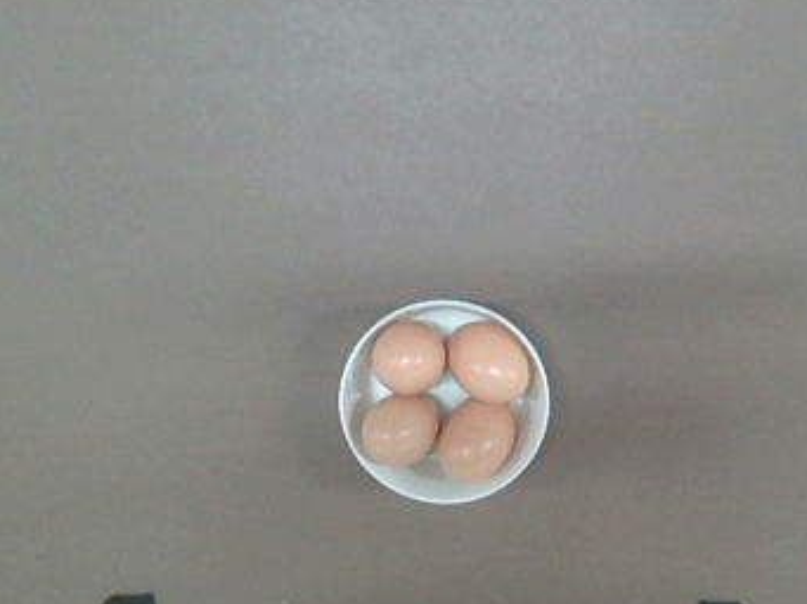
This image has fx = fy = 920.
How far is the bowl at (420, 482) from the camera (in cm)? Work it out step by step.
Actual span ≈ 12.1 cm
Edge pixels: (339, 402), (550, 402)
Span in pixels = 550 - 339 = 211 px
Distance = focal length * actual span / span in pixels = 920 * 12.1 / 211 = 52.8 cm
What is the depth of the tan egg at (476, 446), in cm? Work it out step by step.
Actual span ≈ 4.4 cm
Edge pixels: (476, 401), (476, 479)
Span in pixels = 479 - 401 = 78 px
Distance = focal length * actual span / span in pixels = 920 * 4.4 / 78 = 51.9 cm
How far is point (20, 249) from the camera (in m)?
0.550
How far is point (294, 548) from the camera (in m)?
0.581
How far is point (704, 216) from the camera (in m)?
0.550
